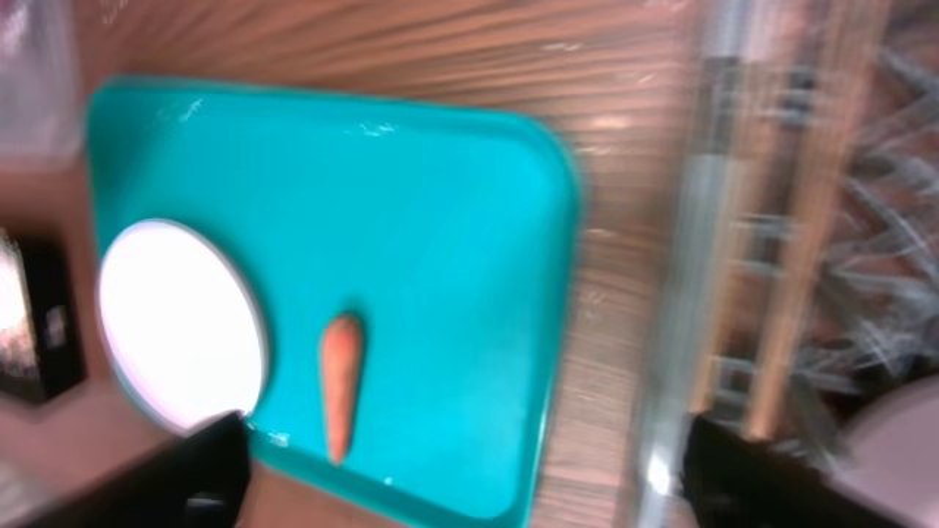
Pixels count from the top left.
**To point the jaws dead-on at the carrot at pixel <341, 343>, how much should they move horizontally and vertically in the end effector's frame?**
left by 8.7 centimeters and down by 11.7 centimeters

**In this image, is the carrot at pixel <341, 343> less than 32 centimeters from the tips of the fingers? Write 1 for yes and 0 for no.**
1

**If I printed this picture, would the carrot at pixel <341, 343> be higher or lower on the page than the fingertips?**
higher

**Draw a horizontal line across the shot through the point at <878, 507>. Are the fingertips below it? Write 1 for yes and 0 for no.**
0

